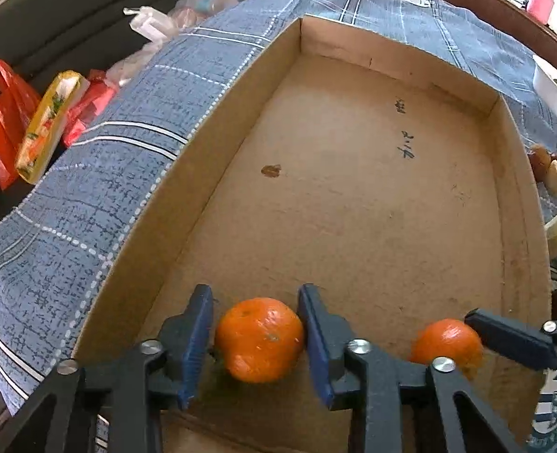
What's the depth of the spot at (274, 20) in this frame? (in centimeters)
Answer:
25.1 cm.
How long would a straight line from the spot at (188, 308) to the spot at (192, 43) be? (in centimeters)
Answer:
24.2 cm.
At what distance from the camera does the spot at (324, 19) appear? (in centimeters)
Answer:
20.6 cm.
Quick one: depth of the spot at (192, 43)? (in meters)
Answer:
0.223 m.
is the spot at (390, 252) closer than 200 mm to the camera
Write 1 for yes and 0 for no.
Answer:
1
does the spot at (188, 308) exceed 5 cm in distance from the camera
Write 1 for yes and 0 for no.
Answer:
1
